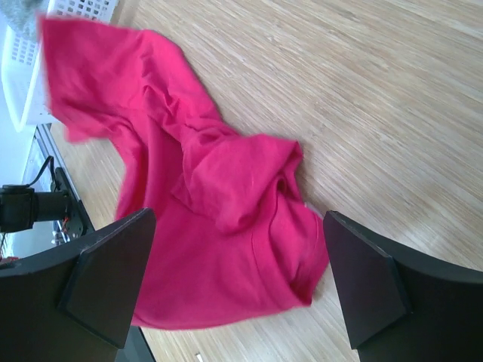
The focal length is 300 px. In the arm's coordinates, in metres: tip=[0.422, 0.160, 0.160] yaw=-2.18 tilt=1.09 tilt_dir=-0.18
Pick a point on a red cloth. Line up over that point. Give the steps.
Red cloth: pixel (238, 253)
Spot straight below the gripper: (340, 210)
Error right in the picture ≈ -0.103 m
Error up in the picture ≈ -0.046 m
Picture right, in the arm's axes = (cos(yaw), sin(yaw)) = (cos(-2.18), sin(-2.18)) = (-0.572, -0.820)
Picture up, in the arm's axes = (-sin(yaw), cos(yaw)) = (0.820, -0.572)
Move = error right × picture right + error up × picture up = -0.103 × (-0.572, -0.820) + (-0.046) × (0.820, -0.572) = (0.021, 0.111) m
Goal = tip + move = (0.422, 0.160) + (0.021, 0.111) = (0.443, 0.271) m
Length of the move = √(0.021² + 0.111²) = 0.113 m
Lined up to begin with (within 0.02 m)? 0.113 ≥ 0.02, so no
